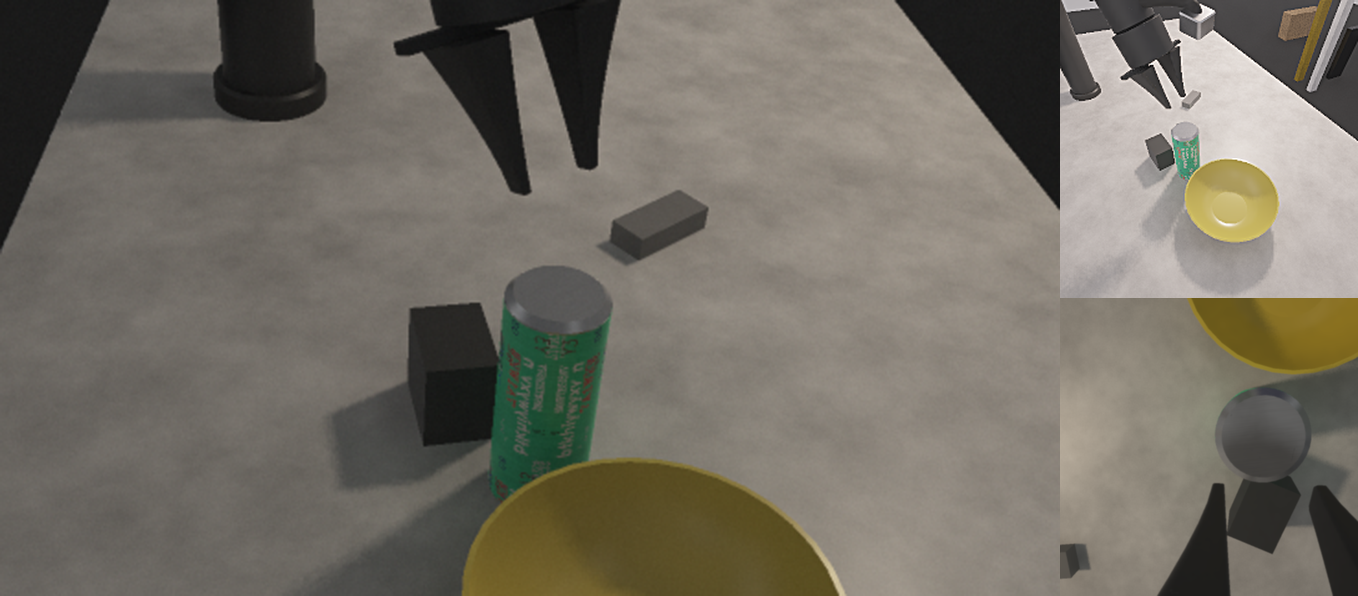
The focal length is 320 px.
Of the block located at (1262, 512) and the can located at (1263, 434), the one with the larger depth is the block.
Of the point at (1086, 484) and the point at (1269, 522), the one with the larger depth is the point at (1086, 484).
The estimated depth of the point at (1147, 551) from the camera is 340 mm.
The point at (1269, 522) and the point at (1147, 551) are 147 mm apart.
